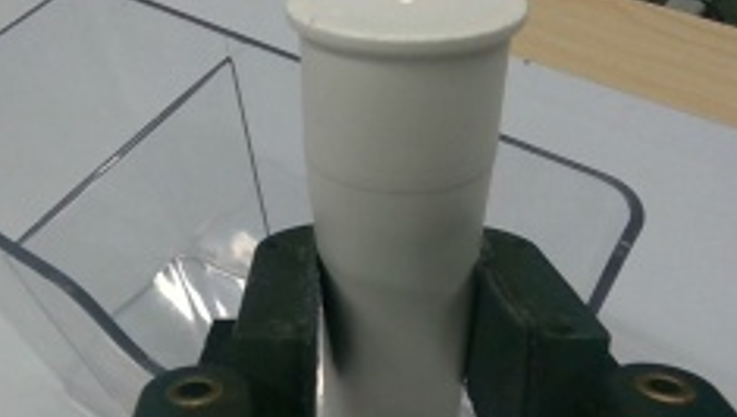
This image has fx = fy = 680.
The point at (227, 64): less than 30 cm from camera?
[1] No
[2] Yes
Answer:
2
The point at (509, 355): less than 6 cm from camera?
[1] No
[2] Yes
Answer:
1
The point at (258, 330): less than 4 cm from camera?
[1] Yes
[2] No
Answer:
2
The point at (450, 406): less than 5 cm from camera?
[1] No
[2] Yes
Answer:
1
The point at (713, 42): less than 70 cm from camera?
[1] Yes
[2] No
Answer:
1
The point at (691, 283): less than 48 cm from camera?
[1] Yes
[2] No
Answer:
1
